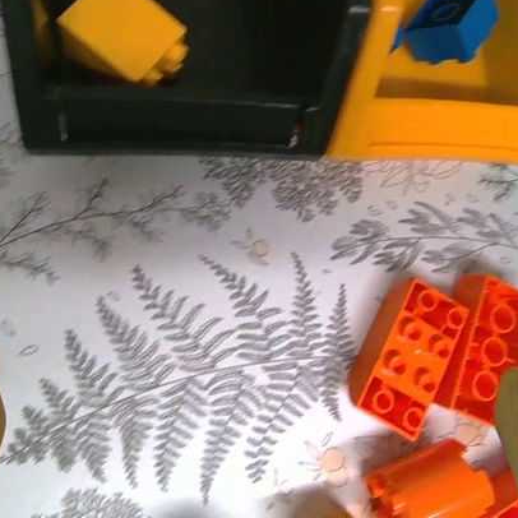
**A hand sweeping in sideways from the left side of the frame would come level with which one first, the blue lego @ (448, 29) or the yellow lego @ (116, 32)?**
the yellow lego

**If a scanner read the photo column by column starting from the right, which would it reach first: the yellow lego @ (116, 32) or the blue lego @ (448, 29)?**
the blue lego

